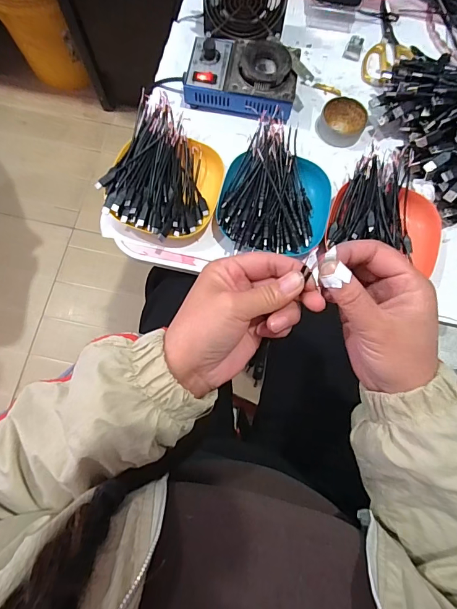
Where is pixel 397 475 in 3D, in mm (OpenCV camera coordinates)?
(121, 121, 279)

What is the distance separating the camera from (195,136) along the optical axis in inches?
20.71

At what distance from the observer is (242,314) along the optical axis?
26.7 centimetres

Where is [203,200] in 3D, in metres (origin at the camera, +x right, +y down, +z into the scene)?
(-0.032, -0.137, 0.493)

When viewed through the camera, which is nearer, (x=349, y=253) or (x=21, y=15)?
(x=349, y=253)

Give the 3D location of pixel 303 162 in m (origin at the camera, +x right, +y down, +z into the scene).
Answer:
(0.097, -0.185, 0.485)

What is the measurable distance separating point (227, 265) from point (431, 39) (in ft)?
1.905

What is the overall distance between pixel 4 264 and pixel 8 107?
52.1 cm

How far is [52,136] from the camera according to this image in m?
1.108

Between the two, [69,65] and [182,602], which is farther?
[69,65]

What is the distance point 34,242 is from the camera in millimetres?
1023

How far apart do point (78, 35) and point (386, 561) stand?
113.5 centimetres

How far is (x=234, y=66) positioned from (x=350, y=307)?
41.7cm

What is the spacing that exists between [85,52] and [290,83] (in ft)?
2.337

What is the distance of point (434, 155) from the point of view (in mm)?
482

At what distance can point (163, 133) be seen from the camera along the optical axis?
0.474 m

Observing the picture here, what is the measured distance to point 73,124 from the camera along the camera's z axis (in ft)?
3.647

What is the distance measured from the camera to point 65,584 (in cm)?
19.3

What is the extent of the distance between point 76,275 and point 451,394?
3.116ft

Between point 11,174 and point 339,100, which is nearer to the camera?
point 339,100

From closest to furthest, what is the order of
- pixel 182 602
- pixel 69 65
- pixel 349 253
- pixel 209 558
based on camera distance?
pixel 182 602 → pixel 209 558 → pixel 349 253 → pixel 69 65

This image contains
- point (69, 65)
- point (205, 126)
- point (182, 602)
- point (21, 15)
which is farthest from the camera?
point (69, 65)

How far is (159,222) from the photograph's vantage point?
1.478 feet
